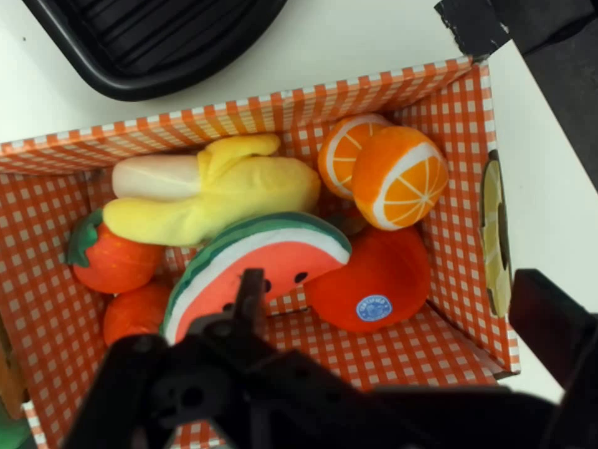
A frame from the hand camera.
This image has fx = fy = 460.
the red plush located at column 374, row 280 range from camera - 25.9 cm
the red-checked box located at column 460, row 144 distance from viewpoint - 24.9 cm
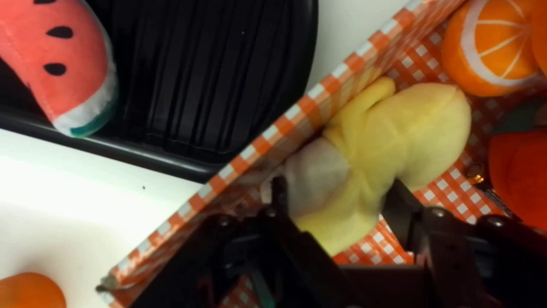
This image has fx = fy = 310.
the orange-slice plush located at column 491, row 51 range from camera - 15.2 cm
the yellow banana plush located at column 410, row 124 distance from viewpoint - 14.9 cm
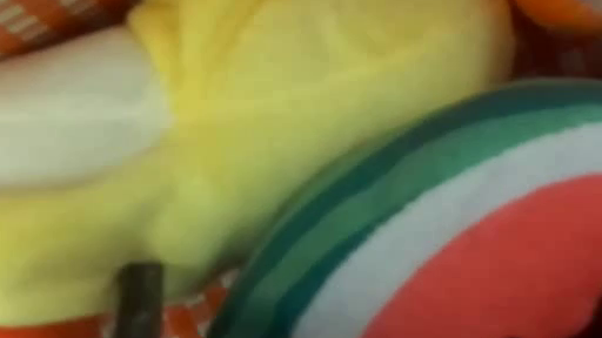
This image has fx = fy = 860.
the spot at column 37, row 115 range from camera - 15.2 cm
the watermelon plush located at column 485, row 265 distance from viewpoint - 13.2 cm
